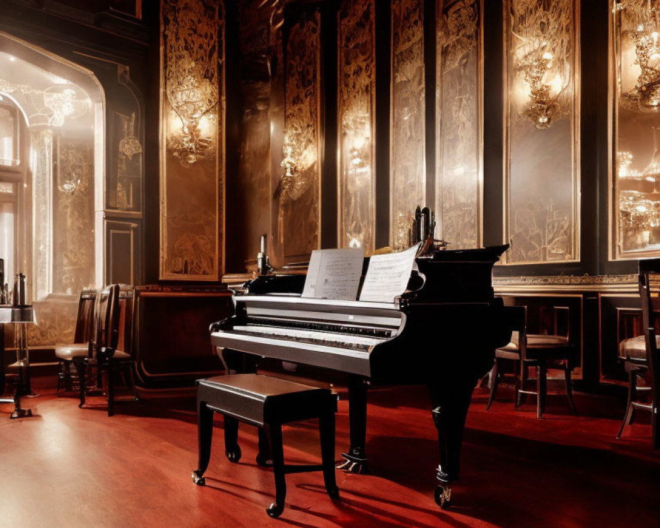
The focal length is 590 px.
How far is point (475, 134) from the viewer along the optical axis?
19.6ft

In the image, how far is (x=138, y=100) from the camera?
7051mm

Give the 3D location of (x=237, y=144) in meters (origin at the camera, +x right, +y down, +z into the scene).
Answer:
(-1.22, -1.59, 7.82)

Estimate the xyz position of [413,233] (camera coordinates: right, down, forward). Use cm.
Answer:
(70, -25, 491)

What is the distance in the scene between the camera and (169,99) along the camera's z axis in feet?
23.6

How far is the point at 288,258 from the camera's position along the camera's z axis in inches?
308

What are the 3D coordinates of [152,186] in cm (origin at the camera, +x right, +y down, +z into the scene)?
(-213, -93, 709)

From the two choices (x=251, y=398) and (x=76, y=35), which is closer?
(x=251, y=398)

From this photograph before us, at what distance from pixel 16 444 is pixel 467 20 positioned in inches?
218

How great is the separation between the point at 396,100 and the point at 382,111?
0.23 m

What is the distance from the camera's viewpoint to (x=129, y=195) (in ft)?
22.9

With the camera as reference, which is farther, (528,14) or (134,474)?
(528,14)

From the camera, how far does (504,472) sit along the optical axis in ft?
10.7

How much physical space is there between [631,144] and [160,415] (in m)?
4.50

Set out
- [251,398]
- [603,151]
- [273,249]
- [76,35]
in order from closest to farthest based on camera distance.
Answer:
[251,398] < [603,151] < [76,35] < [273,249]

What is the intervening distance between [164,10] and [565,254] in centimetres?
543

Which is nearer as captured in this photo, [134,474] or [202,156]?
[134,474]

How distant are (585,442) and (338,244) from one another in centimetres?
403

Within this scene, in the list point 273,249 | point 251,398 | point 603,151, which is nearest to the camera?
point 251,398

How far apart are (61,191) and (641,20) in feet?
23.1

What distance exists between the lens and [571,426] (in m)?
4.37

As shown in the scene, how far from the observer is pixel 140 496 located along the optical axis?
9.46 feet

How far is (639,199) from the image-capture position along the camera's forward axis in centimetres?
469
